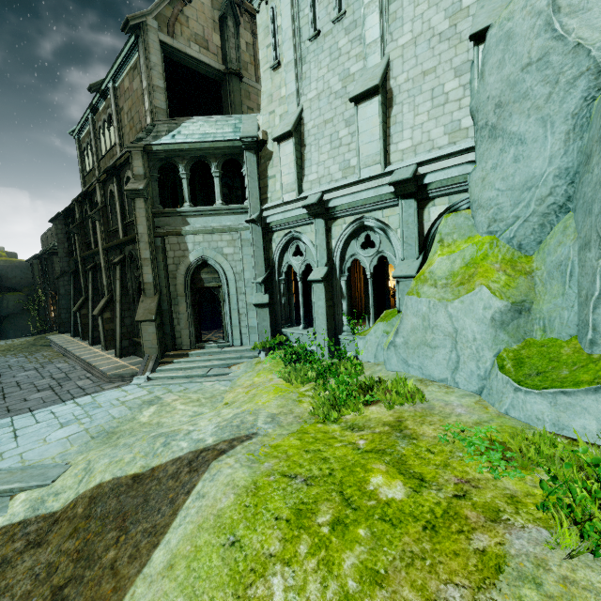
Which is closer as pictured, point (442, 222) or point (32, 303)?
point (442, 222)

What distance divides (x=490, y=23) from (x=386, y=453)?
29.1 feet

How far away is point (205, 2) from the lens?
1531 cm

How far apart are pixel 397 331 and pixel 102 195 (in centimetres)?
1652

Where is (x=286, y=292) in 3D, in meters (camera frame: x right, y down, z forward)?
(-0.59, -0.35, 13.09)

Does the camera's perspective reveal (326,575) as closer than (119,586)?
Yes

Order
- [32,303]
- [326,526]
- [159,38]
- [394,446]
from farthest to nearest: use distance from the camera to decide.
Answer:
[32,303], [159,38], [394,446], [326,526]

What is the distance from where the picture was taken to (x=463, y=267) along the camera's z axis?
21.3 feet

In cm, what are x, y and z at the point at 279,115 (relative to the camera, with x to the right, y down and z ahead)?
(-84, -736, 1193)

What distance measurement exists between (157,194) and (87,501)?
454 inches

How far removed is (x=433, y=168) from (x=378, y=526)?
25.7 feet

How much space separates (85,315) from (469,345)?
21972 millimetres

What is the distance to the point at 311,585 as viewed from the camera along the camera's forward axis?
9.75 feet

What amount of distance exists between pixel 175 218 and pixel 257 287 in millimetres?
4668

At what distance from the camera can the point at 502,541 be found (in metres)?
2.89

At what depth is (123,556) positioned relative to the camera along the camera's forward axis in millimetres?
3965

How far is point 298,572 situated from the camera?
310 centimetres

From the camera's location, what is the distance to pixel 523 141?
570cm

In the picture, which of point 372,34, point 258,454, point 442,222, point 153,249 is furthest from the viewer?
point 153,249

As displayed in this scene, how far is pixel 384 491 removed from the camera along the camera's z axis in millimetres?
3699

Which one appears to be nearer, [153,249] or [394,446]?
[394,446]

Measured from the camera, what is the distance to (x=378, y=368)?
8.45 metres

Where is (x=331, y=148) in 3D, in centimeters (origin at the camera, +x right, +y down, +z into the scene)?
(104, -517, 1024)
